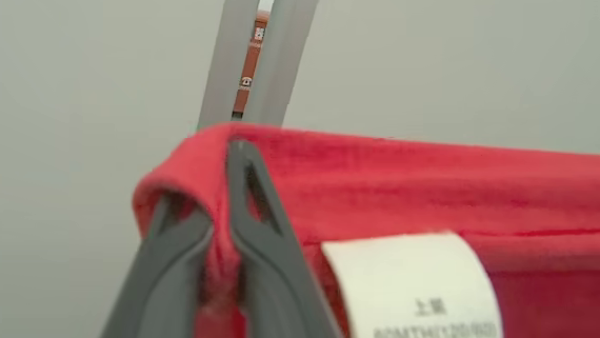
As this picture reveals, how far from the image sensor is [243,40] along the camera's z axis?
1.412 feet

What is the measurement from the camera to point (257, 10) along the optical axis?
1.379ft

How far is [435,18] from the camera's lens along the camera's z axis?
1.565 ft

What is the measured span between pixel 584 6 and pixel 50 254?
22.21 inches

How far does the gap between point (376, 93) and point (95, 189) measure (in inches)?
10.92

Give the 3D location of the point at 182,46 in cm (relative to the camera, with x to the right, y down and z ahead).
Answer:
(-9.8, -10.4, 41.7)

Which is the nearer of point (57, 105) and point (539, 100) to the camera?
point (57, 105)

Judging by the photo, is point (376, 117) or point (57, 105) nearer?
point (57, 105)

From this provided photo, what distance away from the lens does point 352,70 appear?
0.475 m

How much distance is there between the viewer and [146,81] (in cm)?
42.3

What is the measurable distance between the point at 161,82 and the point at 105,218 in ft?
0.478

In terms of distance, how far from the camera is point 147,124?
17.36 inches

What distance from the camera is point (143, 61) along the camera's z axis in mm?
414

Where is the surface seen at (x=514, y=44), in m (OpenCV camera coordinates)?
(0.200, -0.119, 0.517)

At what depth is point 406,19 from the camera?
0.469 metres

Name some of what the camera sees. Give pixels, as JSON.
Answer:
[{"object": "white care label", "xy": [425, 326]}]

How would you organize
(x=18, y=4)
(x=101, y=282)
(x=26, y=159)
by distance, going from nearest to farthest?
(x=18, y=4) < (x=26, y=159) < (x=101, y=282)

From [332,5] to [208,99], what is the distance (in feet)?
0.436
